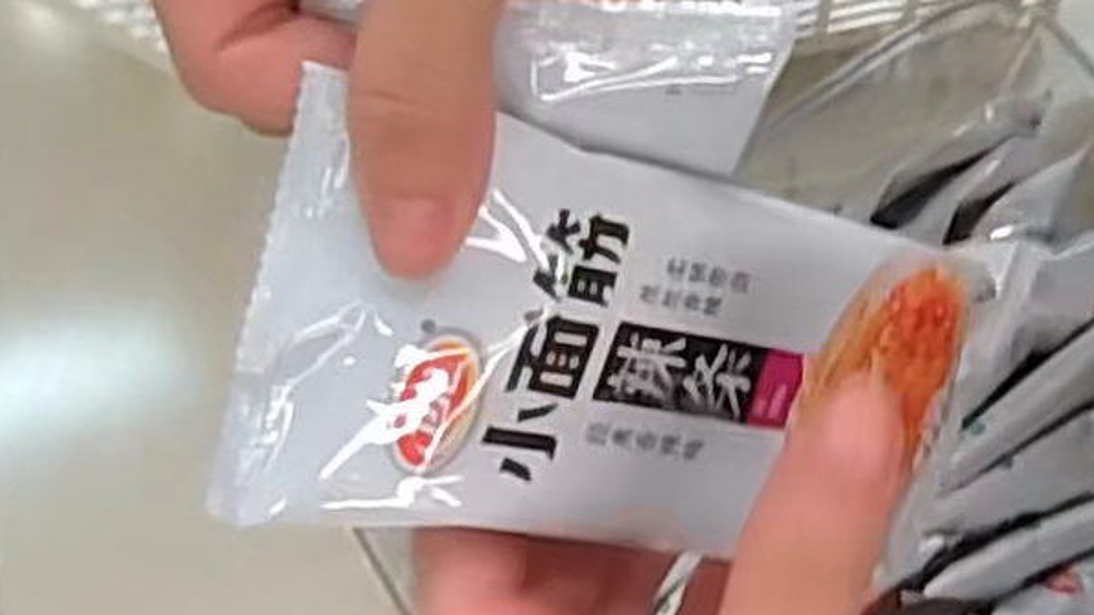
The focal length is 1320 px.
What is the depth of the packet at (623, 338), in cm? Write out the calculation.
Edge pixels: (300, 90), (947, 255)
Actual size ≈ 11.0 cm
Size in pixels = sqrt((947 - 300)^2 + (255 - 90)^2) = 668 px
Depth = focal length * actual size / size in pixels = 1320 * 11.0 / 668 = 21.7 cm
